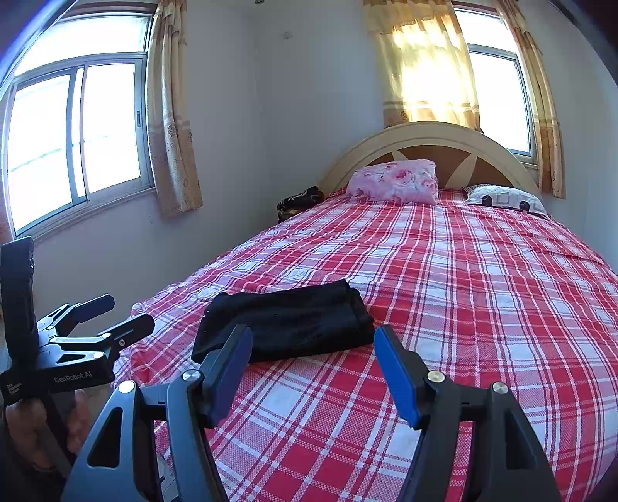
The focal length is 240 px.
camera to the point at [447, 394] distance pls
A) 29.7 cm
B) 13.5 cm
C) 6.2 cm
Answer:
C
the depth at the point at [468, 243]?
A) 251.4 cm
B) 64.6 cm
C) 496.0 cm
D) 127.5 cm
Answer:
B
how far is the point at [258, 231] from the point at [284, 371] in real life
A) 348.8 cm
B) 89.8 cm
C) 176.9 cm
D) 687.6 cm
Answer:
C
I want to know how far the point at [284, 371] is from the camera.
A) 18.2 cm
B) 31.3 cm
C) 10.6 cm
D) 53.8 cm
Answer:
B
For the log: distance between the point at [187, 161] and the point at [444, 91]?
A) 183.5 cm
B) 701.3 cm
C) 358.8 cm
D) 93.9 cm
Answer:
A
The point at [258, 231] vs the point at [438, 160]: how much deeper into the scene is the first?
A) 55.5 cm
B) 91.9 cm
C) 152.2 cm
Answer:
A
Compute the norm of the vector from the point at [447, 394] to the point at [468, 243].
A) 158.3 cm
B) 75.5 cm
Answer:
B
